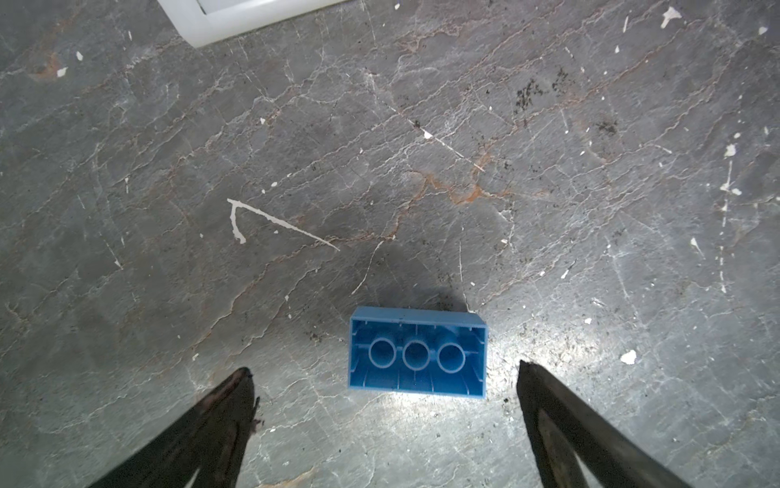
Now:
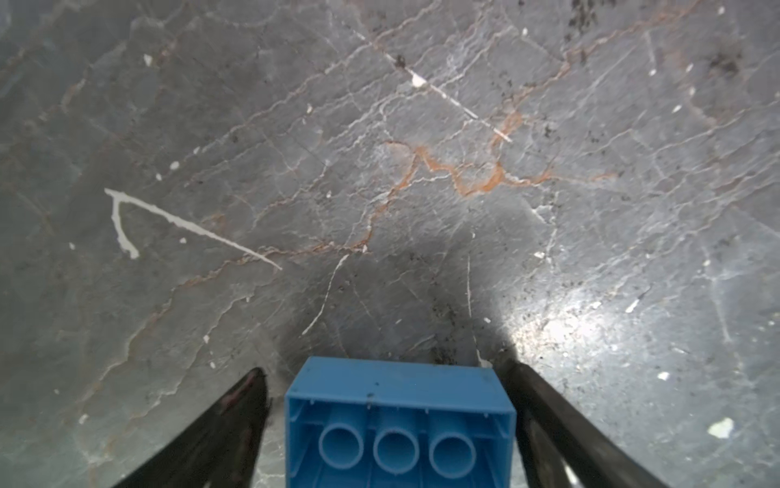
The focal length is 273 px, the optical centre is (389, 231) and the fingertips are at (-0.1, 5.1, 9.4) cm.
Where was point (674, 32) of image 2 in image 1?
[577, 110]
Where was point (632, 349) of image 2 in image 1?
[567, 302]
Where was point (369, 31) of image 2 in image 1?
[398, 107]
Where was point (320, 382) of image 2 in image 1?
[370, 312]
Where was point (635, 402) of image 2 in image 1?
[571, 339]
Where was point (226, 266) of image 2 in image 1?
[303, 249]
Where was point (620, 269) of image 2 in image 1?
[555, 250]
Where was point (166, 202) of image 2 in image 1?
[267, 207]
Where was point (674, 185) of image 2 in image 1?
[584, 198]
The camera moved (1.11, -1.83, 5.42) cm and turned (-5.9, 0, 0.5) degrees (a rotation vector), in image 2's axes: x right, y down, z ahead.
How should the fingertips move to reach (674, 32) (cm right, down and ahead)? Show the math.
In image 1: (577, 110)
Lens distortion: small
With the camera's turn undone = (577, 110) rotated by (5.9, 0, -0.5) degrees = (586, 73)
Disparity in x = 586 - 674 = -88 px
Pixels from centre = 586 - 389 = 197 px
Depth = (focal length * move right - pixels from centre * move ahead) / disparity = (273 * 1.11 - 197 * 5.42) / (-88) = (303.03 - 1067.74) / (-88) = -764.71 / (-88) = 8.7 cm
Right of the camera ~ 9.2 cm
Down from the camera ~ -6.0 cm
From the fingertips = (right, down, depth) - fingertips = (9.2, -6.0, 8.7) - (-0.1, 5.1, 9.4) = (9.3, -11.1, -0.7) cm
Between the fingers? no
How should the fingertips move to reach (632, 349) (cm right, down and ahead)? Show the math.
In image 1: (567, 302)
Lens distortion: small
With the camera's turn undone = (567, 302) rotated by (5.9, 0, -0.5) degrees = (564, 271)
Disparity in y = 271 - 349 = -78 px
Pixels from centre = 271 - 231 = 40 px
Depth = (focal length * move down - pixels from centre * move ahead) / disparity = (273 * (-1.83) - 40 * 5.42) / (-78) = (-499.59 - 216.8) / (-78) = -716.39 / (-78) = 9.2 cm
Right of the camera ~ 8.2 cm
Down from the camera ~ 3.7 cm
From the fingertips = (right, down, depth) - fingertips = (8.2, 3.7, 9.2) - (-0.1, 5.1, 9.4) = (8.3, -1.4, -0.2) cm
Between the fingers? no
